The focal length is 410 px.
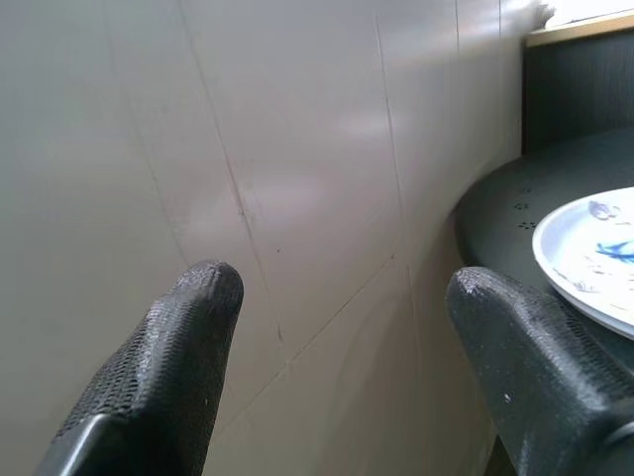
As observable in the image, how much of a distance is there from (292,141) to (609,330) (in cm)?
24.2

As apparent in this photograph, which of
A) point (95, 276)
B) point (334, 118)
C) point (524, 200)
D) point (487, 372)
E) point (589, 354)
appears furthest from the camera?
point (524, 200)

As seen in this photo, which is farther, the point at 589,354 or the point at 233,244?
the point at 233,244

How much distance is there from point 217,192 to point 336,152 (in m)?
0.120

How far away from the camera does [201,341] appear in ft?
0.240

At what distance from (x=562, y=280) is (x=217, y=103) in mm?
275

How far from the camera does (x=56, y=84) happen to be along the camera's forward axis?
0.157 m

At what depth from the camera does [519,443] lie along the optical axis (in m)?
0.071

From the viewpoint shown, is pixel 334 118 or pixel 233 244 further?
pixel 334 118

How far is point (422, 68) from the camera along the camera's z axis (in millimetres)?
418

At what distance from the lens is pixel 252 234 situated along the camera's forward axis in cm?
25.2

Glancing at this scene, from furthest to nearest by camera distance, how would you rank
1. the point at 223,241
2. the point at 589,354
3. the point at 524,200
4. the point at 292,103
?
the point at 524,200, the point at 292,103, the point at 223,241, the point at 589,354

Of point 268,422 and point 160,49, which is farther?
point 268,422

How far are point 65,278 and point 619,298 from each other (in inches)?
13.70

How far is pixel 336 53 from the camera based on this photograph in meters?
0.299

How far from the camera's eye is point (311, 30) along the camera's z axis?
10.77 inches

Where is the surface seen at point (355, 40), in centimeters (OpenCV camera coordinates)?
(2.9, -15.7, 31.6)

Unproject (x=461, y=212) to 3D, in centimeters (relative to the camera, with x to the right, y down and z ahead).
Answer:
(17.7, -3.2, 49.9)

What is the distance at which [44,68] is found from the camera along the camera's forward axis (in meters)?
0.153

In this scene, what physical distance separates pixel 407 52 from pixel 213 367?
38.9cm

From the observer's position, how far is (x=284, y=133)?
264mm

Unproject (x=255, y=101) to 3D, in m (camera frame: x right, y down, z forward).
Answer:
(-0.038, -0.082, 0.240)

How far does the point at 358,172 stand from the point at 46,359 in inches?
10.02
